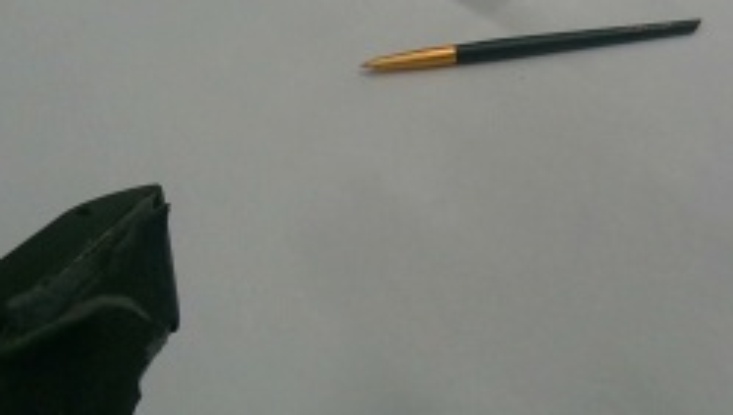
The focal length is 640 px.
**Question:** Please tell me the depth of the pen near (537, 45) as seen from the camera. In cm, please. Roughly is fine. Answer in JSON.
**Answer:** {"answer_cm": 26}

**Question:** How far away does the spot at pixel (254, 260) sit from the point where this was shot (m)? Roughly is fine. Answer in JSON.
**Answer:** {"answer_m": 0.24}

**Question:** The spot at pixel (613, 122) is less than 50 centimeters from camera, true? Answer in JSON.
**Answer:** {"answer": true}

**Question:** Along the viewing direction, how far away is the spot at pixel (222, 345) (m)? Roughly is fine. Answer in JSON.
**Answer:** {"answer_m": 0.22}

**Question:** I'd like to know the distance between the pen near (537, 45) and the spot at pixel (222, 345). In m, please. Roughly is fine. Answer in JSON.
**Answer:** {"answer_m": 0.17}

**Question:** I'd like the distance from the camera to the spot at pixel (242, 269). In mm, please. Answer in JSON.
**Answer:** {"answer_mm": 235}

